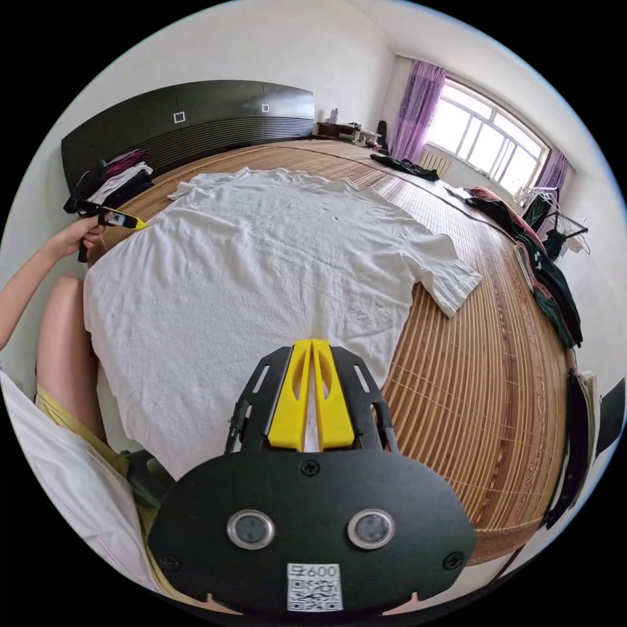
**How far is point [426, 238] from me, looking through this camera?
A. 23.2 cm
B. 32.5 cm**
B

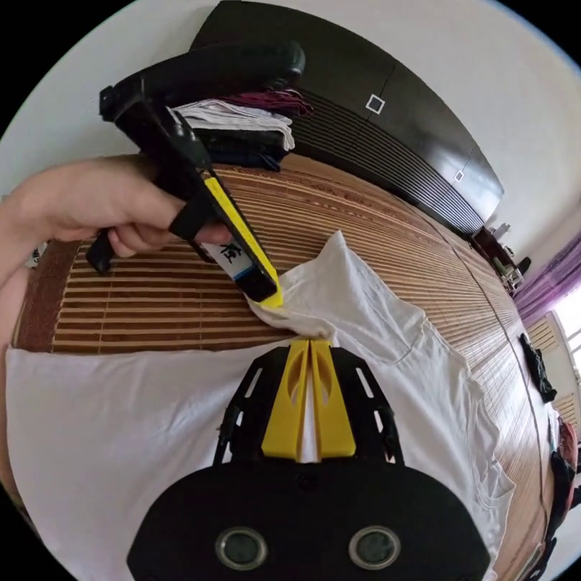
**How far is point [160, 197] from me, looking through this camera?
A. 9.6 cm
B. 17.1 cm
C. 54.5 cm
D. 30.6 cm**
A

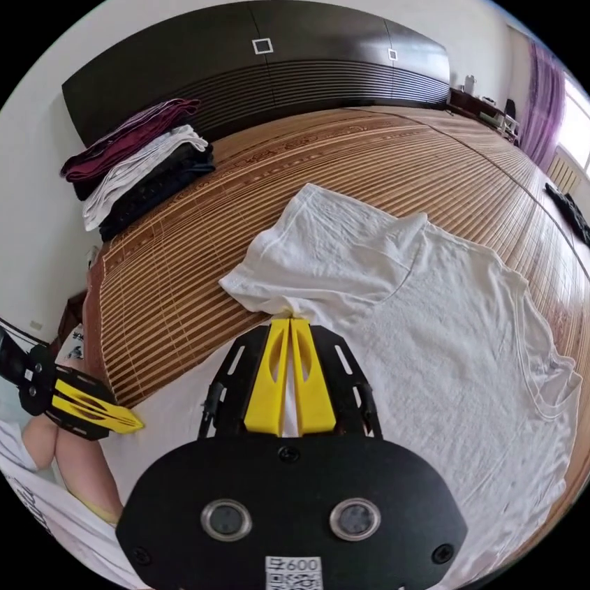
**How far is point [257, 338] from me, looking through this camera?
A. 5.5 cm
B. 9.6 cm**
B

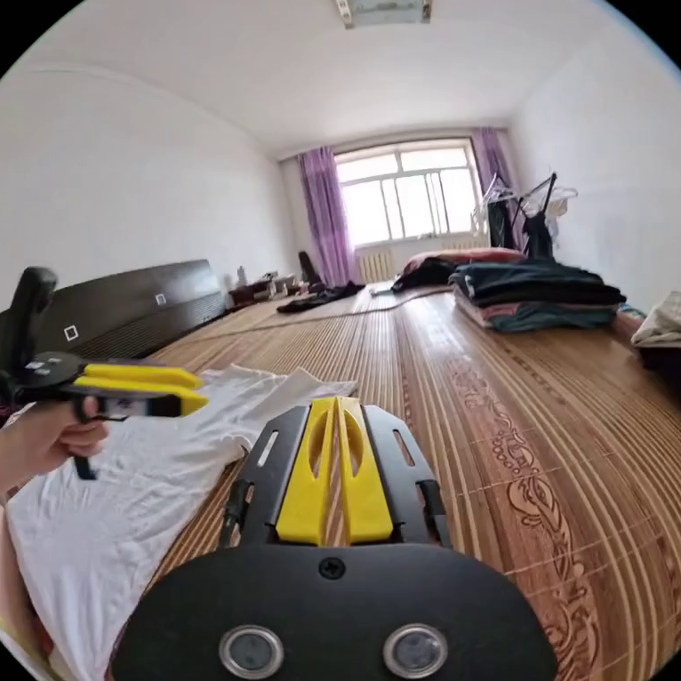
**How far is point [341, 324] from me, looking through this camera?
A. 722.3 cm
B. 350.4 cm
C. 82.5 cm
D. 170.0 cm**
C

